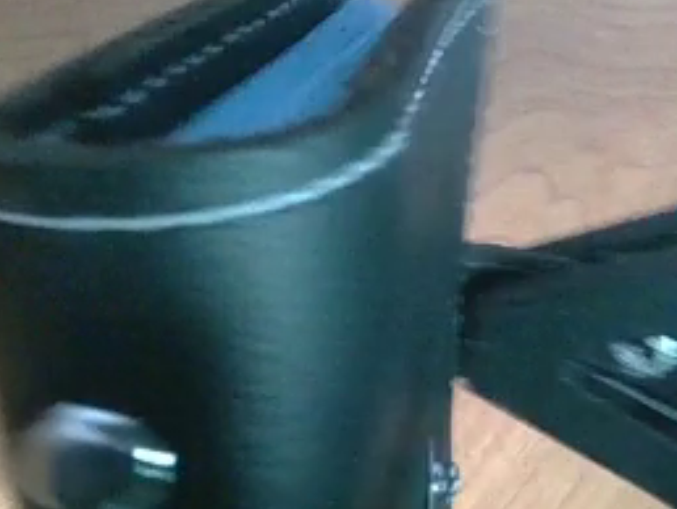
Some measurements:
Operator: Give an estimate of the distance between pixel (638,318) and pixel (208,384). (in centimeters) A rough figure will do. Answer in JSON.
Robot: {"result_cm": 9}
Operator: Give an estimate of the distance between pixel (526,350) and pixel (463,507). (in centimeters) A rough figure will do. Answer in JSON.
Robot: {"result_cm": 17}
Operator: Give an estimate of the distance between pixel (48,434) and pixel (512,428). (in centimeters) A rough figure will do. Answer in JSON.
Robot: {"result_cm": 27}
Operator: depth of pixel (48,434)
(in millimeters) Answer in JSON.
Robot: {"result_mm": 65}
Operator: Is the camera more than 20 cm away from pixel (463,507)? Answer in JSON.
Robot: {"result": true}
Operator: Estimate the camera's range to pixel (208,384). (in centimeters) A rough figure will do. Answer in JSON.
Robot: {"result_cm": 6}
